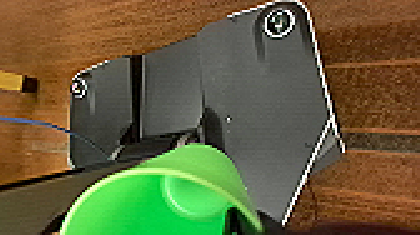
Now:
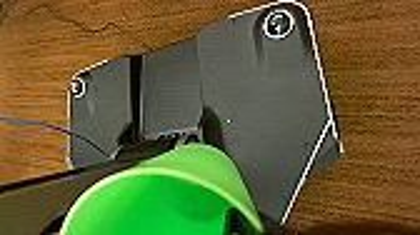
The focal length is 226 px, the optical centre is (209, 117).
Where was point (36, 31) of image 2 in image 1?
out of view
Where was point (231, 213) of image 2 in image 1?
on the gripper
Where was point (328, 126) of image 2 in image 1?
moved
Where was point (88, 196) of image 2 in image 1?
on the gripper
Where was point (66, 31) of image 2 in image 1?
out of view
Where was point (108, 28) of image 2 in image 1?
out of view
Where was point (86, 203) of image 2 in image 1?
on the gripper
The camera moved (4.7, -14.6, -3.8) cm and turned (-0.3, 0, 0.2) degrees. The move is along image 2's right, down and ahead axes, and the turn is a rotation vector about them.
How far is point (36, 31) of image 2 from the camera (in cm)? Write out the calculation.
Match in image 1: out of view, so can't triangulate
Depth by eye ≈ 94.3 cm
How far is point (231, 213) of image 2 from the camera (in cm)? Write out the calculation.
Match in image 1: it moves with the camera, so can't triangulate
Depth by eye ≈ 10.3 cm
